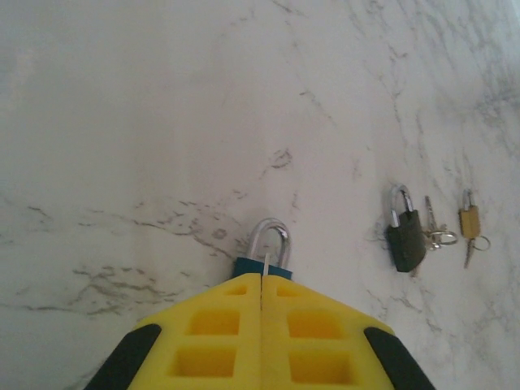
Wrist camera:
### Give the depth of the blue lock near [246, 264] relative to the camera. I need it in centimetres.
Approximately 11.6 cm.

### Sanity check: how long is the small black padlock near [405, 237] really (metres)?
Best guess, 0.051 m.

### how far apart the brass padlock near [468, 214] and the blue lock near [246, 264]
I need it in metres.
About 0.250 m apart.

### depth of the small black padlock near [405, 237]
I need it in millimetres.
Around 187 mm.

